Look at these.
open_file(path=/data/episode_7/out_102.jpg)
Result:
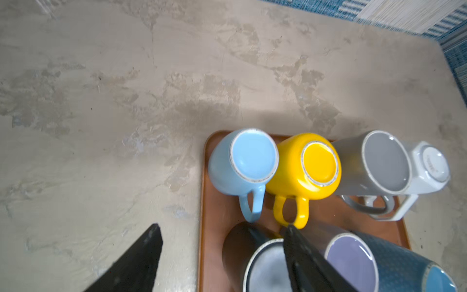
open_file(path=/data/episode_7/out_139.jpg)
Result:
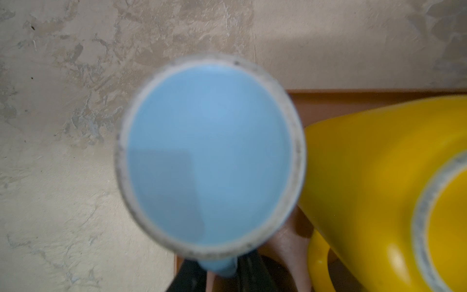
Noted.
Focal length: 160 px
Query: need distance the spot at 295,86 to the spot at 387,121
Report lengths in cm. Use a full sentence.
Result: Going straight from the spot at 295,86 to the spot at 387,121 covers 9.8 cm.
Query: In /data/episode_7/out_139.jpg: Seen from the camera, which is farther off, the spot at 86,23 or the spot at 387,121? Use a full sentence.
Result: Between the spot at 86,23 and the spot at 387,121, the one lying at greater depth is the spot at 86,23.
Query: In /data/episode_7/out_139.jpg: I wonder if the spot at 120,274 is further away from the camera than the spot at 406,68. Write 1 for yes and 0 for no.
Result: 1
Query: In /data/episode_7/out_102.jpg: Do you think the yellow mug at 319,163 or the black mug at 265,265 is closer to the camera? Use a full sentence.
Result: From the camera's viewpoint, the closer of the yellow mug at 319,163 and the black mug at 265,265 is the black mug.
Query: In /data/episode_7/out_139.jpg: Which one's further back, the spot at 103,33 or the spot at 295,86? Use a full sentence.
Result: Measured from the camera, the farther of the spot at 103,33 and the spot at 295,86 is the spot at 103,33.
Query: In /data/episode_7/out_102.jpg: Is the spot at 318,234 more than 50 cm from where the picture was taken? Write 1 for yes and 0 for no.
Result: 0
